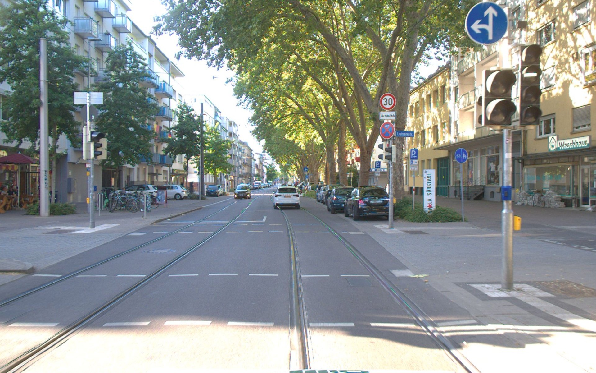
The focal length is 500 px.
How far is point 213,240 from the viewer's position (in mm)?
14224

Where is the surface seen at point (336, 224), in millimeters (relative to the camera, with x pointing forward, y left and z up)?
(19990, -1347, -1546)

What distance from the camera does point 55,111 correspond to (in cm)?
2435

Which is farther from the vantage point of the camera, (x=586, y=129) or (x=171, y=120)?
(x=171, y=120)

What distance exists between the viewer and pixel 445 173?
5198cm

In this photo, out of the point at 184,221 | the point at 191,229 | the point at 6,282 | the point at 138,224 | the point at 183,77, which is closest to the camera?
the point at 6,282

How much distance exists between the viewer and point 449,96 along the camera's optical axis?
163 feet

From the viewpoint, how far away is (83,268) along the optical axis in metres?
9.52

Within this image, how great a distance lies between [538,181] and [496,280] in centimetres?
2885

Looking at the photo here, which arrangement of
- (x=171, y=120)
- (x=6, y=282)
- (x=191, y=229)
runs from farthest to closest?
(x=171, y=120)
(x=191, y=229)
(x=6, y=282)

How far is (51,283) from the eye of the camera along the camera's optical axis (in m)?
8.07

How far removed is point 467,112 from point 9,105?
120ft

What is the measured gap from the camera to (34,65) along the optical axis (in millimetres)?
23746

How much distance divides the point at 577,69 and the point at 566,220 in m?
11.6

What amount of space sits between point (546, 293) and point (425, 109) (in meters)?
53.4

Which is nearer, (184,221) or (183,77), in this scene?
(184,221)

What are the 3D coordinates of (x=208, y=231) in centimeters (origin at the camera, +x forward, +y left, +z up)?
(1694, 319, -155)

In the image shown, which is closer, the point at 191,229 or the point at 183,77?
the point at 191,229

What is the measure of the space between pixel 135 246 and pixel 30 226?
7.75 metres

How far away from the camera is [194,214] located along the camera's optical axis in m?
27.2

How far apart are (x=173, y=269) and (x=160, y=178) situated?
55.5 m

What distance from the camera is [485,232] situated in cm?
1658

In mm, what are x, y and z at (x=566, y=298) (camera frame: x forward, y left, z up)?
(6653, -3505, -1453)
